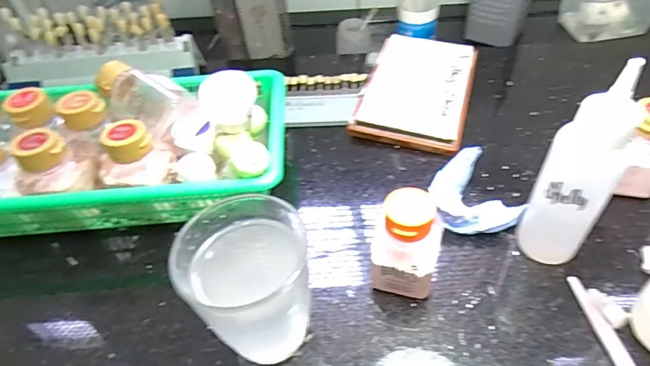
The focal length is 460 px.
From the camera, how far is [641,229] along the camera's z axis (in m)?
0.32

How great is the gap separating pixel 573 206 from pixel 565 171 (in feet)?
0.08

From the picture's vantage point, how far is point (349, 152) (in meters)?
0.40

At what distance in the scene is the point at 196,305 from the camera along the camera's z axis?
21.4cm

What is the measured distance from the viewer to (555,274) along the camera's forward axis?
0.992 ft

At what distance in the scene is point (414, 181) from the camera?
0.36 meters

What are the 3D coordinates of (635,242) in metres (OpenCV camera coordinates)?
(0.219, 0.042, 0.313)

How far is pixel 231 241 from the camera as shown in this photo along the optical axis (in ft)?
0.85

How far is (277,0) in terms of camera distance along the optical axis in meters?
0.50

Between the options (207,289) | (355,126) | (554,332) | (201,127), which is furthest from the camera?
(355,126)

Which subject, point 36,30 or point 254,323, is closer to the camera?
point 254,323

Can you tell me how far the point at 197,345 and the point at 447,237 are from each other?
0.18 metres

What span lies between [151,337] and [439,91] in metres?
0.31

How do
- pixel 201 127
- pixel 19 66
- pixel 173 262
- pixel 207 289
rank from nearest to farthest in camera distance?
pixel 173 262
pixel 207 289
pixel 201 127
pixel 19 66

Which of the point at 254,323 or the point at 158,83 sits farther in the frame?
the point at 158,83

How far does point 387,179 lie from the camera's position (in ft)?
1.22

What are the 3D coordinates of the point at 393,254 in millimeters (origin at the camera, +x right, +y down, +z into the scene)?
(43, 44, 284)

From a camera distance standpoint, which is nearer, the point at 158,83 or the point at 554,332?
the point at 554,332

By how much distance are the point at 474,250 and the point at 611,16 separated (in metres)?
0.39

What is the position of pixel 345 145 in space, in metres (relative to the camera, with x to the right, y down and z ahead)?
(0.019, -0.033, 0.404)

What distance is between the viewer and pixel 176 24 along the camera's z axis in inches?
21.66

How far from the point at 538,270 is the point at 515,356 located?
6.5 cm

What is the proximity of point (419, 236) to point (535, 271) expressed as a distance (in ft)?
0.34
